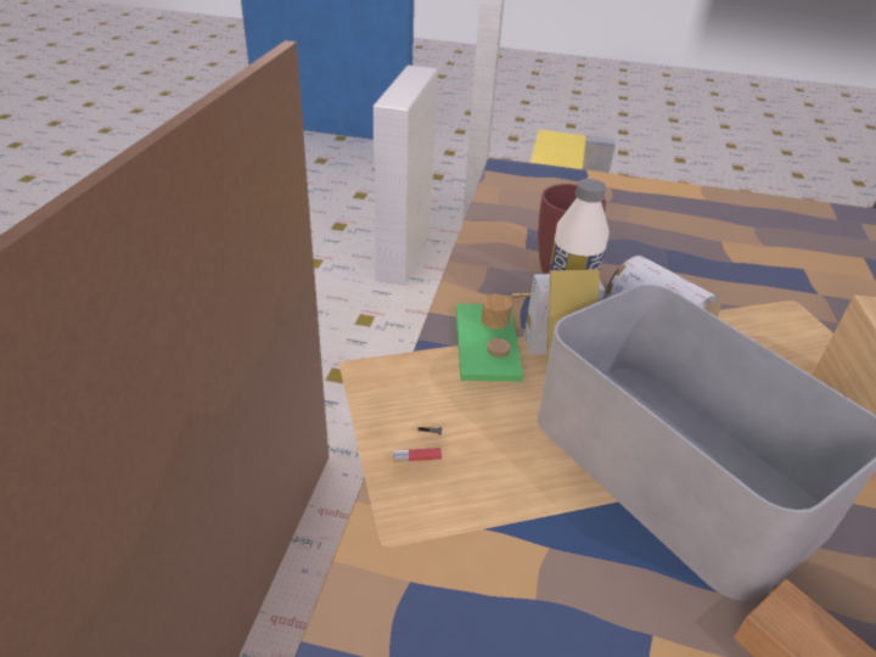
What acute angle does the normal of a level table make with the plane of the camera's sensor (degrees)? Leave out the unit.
38
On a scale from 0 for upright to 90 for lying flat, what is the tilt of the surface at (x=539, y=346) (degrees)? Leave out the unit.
0
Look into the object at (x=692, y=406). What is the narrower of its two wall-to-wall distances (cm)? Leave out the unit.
15
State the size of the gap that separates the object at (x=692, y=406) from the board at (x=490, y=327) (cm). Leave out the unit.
4
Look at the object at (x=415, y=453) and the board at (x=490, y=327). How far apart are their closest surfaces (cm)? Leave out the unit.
10
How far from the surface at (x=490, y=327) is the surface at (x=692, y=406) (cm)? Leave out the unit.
23
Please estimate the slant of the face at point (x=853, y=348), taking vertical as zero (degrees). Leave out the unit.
0
